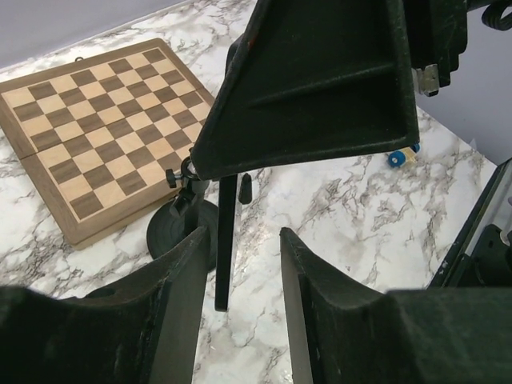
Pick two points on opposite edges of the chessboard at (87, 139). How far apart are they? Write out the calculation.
Real size ~ 29.0 cm
Edge pixels: (28, 174), (196, 78)
Size in the image = sqrt((196 - 28)**2 + (174 - 78)**2) = 193 px
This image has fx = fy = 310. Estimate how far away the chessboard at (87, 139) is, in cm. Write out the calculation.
Distance = focal length * real size / size in the image = 310 * 29.0 / 193 = 46.6 cm
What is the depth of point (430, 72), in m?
0.102
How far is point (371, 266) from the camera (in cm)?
46.5
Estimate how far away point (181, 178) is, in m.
0.279
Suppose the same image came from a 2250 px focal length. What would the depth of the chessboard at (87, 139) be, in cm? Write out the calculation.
Distance = focal length * real size / size in the image = 2250 * 29.0 / 193 = 338.1 cm
